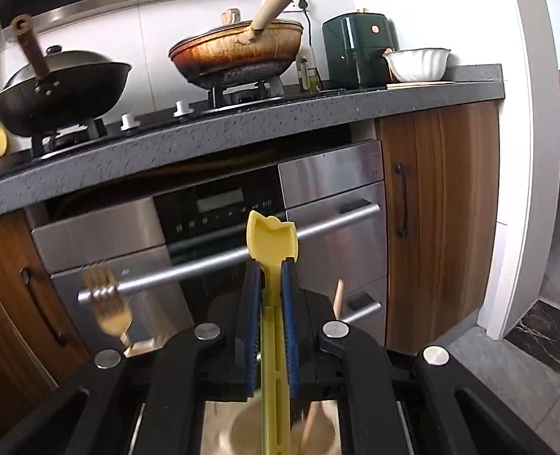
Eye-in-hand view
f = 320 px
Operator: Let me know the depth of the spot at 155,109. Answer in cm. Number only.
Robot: 87.3
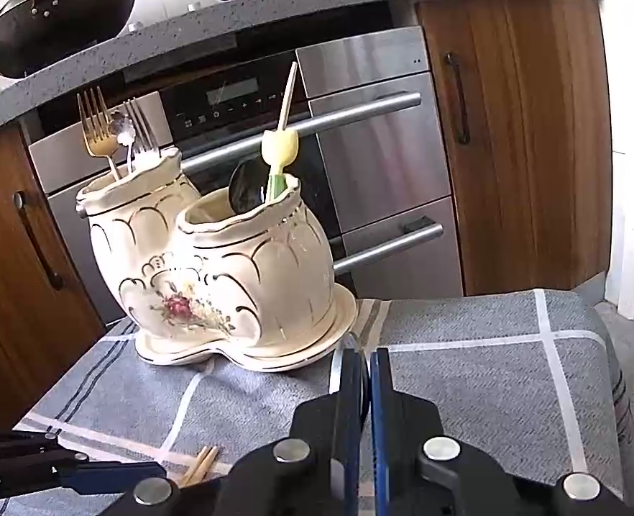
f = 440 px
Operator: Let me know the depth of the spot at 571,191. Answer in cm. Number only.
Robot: 79.1
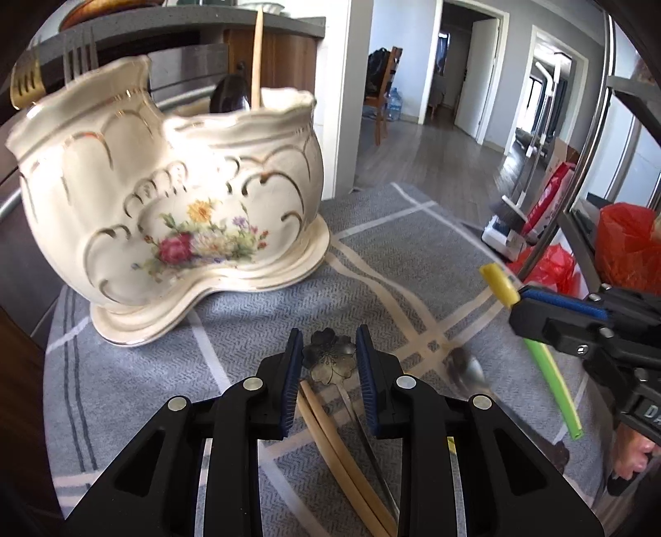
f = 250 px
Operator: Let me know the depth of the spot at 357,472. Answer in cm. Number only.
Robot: 9.6
